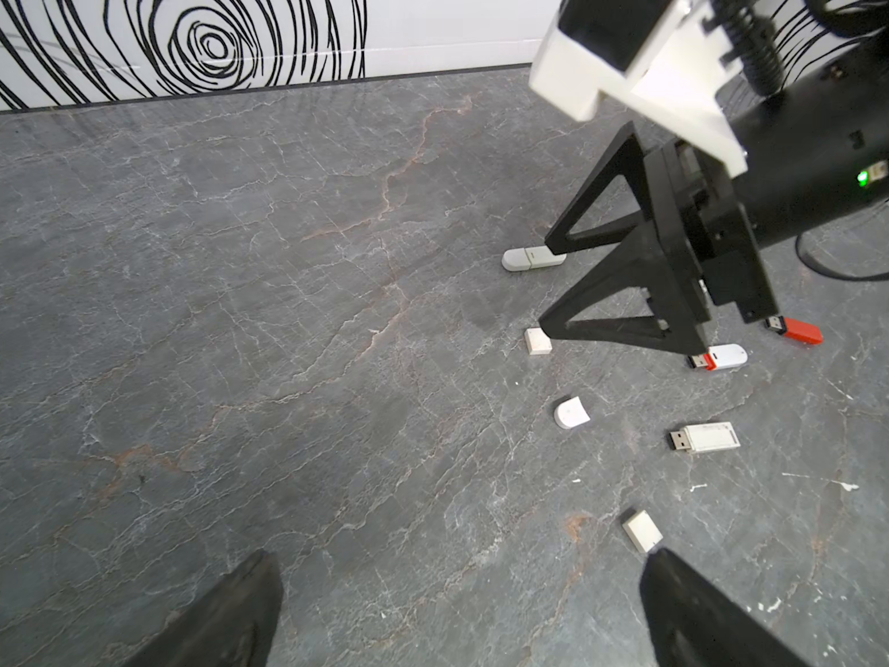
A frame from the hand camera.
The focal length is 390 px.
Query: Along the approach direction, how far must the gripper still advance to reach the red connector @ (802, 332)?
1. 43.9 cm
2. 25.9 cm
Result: 2
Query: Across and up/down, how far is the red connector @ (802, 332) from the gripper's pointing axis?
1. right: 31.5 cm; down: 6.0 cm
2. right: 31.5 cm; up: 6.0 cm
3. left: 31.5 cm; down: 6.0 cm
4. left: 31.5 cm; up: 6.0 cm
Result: 1
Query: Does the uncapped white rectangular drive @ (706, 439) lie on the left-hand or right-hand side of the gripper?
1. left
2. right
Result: 2
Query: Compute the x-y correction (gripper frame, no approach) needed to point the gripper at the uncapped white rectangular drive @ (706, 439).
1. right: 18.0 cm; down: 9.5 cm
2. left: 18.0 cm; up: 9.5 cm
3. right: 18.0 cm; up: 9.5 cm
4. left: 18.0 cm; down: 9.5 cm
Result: 1
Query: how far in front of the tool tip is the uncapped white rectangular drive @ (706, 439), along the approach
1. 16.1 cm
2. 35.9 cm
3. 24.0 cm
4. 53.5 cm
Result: 1
